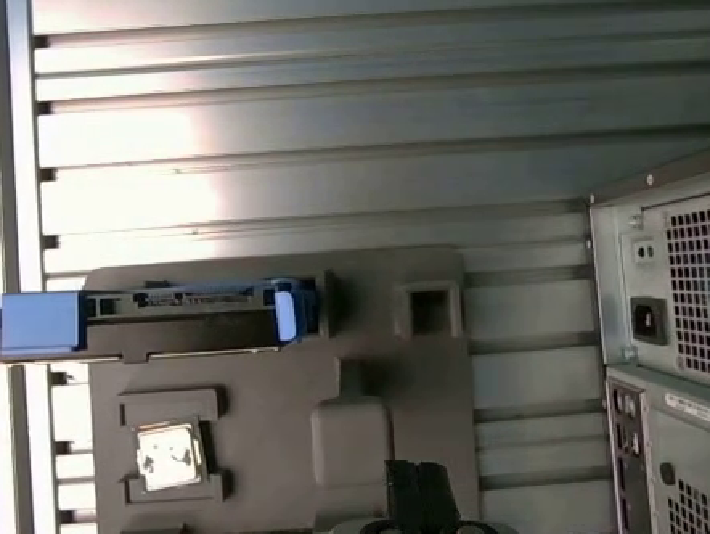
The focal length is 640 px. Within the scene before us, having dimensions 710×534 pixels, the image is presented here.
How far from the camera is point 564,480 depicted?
1.230ft

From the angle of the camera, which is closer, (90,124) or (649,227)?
(649,227)

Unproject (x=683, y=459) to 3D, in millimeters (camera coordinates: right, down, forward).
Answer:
(149, 87, 286)

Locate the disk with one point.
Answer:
(175, 312)

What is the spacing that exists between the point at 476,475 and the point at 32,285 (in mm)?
282

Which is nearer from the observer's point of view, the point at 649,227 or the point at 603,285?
the point at 649,227

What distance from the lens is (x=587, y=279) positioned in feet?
1.24

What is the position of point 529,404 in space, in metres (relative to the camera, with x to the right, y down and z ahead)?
(0.103, 0.081, 0.375)

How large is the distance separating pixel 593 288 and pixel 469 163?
105mm

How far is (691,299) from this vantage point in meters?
0.30

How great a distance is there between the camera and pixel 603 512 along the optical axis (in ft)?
1.23

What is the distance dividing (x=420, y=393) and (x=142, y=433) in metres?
0.16

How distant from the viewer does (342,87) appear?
0.38m

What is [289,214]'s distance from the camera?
377 millimetres

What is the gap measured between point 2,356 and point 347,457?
0.12 m

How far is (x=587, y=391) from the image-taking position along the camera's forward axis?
0.38 metres

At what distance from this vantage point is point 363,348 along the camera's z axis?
37.0 centimetres

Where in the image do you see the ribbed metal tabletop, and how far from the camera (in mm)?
(338, 47), 378 mm

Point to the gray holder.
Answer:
(386, 404)

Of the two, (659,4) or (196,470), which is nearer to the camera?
(196,470)
